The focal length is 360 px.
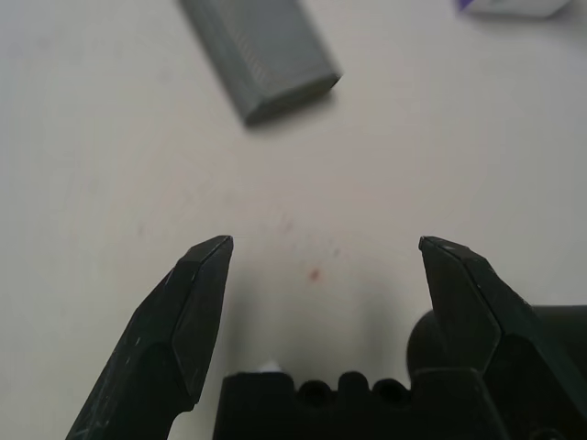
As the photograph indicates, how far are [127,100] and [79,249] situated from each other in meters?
0.075

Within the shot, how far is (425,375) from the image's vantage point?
2.48 inches

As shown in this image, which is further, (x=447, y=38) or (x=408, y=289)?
(x=447, y=38)

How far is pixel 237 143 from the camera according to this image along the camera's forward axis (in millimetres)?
192

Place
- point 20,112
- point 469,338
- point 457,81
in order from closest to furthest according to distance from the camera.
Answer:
point 469,338 < point 20,112 < point 457,81

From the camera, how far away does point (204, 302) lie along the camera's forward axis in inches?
3.86

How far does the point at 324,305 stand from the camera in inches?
7.60

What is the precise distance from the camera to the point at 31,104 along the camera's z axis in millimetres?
161

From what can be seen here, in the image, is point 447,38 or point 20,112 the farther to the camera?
point 447,38

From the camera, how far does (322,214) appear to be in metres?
0.202

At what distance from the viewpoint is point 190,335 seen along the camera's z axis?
0.280ft

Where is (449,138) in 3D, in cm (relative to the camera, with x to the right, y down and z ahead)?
(10.9, -5.3, 24.4)

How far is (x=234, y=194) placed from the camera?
0.187m

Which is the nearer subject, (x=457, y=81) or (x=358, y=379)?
(x=358, y=379)

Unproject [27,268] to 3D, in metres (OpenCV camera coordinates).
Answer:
(-0.110, 0.021, 0.150)

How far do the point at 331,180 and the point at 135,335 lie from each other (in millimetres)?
151

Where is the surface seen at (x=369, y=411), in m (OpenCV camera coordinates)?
(0.013, 0.031, 0.057)

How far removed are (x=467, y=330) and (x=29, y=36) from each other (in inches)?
8.40

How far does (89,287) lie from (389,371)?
0.159 metres

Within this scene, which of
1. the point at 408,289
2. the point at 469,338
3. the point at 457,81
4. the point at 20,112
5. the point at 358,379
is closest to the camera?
the point at 358,379

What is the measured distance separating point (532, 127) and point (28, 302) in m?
0.336

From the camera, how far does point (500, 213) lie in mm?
248

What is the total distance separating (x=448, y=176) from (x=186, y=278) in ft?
0.656
